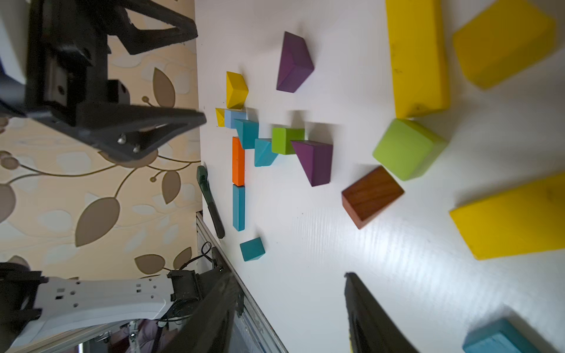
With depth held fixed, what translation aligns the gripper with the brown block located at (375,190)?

Right by 7.2 centimetres, then up by 0.3 centimetres.

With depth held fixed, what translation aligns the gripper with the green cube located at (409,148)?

Right by 7.7 centimetres, then up by 4.4 centimetres.

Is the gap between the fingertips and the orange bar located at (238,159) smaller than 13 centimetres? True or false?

False.

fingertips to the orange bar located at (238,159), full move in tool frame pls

Left by 9.3 centimetres, then down by 5.6 centimetres, then forward by 27.7 centimetres.

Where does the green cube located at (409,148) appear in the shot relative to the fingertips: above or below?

Above.

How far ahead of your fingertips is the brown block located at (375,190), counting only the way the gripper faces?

7.8 centimetres.

